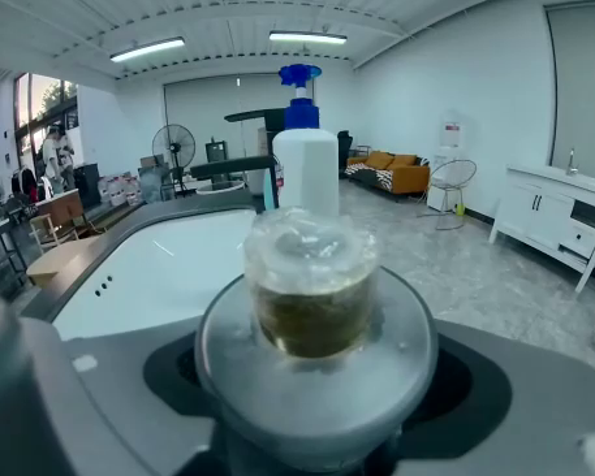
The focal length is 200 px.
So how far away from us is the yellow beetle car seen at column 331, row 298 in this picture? I don't see the yellow beetle car anywhere in the frame.
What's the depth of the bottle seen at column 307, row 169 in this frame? 0.14 metres
